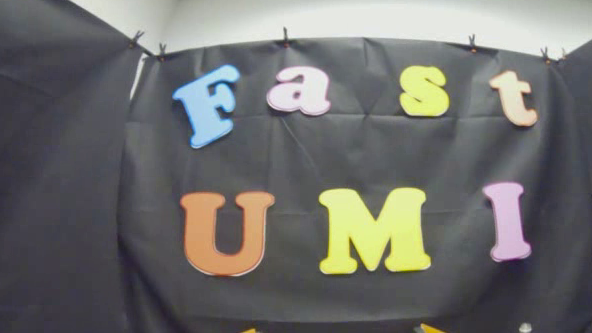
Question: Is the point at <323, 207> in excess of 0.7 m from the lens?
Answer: yep

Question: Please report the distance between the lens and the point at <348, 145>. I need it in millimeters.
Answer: about 1060 mm

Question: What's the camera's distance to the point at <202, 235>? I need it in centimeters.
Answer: about 97.0 cm

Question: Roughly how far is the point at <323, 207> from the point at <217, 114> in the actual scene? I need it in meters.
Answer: about 0.541 m

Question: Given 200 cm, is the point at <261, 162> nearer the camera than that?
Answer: yep

